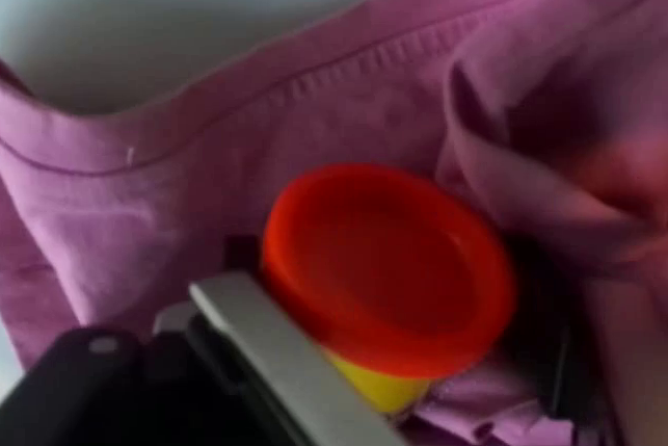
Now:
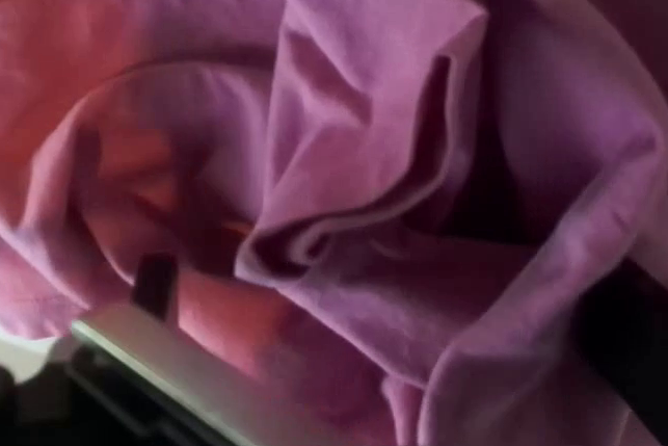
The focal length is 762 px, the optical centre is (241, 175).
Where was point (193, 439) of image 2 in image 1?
on the gripper
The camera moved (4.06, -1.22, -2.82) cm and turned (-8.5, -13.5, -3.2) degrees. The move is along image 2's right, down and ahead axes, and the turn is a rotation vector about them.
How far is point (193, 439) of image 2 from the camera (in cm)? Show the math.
Match in image 1: it moves with the camera, so can't triangulate
Estimated depth ≈ 8.9 cm
